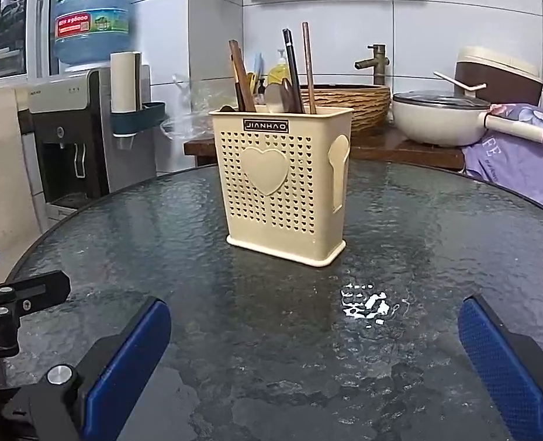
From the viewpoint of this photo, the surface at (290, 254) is 38.4 centimetres away.
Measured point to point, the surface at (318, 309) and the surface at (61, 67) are 119.2 centimetres apart.
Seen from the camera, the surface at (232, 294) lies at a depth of 33.5 centimetres.
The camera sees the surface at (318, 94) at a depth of 89.1 centimetres.
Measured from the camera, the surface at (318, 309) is 30.5 centimetres away.
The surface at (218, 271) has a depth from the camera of 37.5 centimetres.
